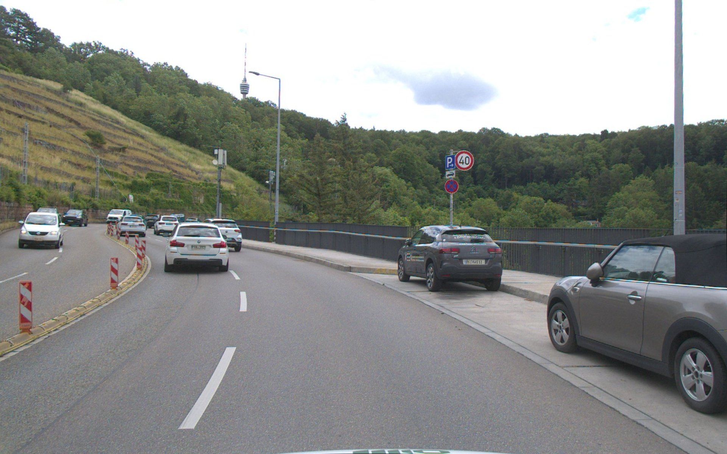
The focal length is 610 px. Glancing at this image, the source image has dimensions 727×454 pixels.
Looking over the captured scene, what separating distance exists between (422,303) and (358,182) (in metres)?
29.3

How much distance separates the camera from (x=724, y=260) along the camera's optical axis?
5.26 m

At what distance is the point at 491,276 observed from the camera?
46.7 ft

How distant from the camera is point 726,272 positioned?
5174mm

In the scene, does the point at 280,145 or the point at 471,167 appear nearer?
the point at 471,167

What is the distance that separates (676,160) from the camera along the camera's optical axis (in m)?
12.8

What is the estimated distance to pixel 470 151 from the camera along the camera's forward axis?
61.9ft

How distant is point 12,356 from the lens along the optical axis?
7.01 metres

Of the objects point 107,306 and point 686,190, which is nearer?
point 107,306

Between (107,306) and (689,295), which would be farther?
(107,306)

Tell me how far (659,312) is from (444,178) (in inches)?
520

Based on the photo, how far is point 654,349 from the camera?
581 centimetres

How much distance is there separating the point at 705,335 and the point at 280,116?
119ft

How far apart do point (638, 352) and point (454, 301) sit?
20.9 ft

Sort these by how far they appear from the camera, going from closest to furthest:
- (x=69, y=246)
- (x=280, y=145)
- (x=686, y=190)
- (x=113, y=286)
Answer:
(x=686, y=190) → (x=113, y=286) → (x=69, y=246) → (x=280, y=145)

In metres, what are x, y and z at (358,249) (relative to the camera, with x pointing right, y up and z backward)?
(-0.48, -1.10, -27.36)

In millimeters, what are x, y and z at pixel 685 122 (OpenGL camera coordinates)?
(6705, 2048, -12965)

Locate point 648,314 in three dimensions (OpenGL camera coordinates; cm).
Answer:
(267, -83, -583)

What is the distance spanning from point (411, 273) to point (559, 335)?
8944mm

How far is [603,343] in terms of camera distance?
6.79 meters

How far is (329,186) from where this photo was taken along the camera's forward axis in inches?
2162

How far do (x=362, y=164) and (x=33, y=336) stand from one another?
33.6 m

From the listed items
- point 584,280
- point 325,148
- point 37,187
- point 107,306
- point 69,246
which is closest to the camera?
point 584,280
